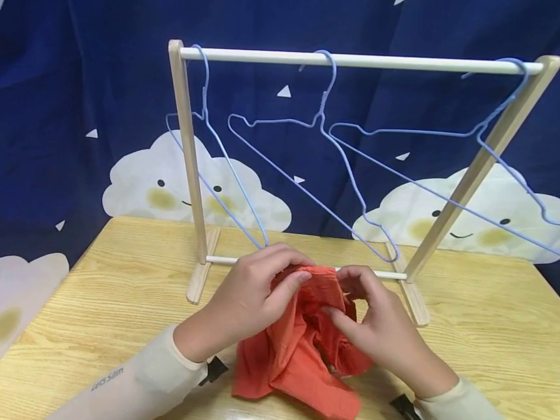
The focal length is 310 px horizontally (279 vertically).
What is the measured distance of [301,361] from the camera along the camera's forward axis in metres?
0.440

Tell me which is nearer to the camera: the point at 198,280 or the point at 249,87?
the point at 249,87

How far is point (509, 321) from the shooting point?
2.065 feet

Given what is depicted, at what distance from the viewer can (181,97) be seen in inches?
15.52

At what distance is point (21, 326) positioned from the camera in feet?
1.566

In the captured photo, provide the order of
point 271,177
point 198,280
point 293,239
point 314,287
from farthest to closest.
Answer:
point 293,239 > point 271,177 > point 198,280 > point 314,287

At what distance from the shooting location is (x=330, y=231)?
0.739 metres

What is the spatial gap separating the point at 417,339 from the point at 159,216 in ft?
1.964

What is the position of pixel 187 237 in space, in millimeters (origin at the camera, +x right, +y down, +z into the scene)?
(-220, 72, 723)

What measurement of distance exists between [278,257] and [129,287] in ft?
1.292

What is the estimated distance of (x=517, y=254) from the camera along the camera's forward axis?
776 millimetres

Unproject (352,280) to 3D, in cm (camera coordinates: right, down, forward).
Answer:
(9.6, 10.6, 43.2)

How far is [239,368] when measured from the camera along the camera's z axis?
475 mm

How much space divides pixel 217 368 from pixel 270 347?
0.372 ft

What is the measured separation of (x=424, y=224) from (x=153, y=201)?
2.004ft

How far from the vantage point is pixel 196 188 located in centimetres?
51.1

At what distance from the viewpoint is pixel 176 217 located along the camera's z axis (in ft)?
2.466

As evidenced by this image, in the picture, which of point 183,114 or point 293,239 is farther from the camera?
point 293,239

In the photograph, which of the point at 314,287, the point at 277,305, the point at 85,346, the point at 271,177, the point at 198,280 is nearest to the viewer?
the point at 277,305

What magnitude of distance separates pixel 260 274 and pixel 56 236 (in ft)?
1.372

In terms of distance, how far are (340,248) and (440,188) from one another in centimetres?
24.4

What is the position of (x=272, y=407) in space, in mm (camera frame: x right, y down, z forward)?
(-12, 320, 451)

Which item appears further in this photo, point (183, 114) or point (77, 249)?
point (77, 249)
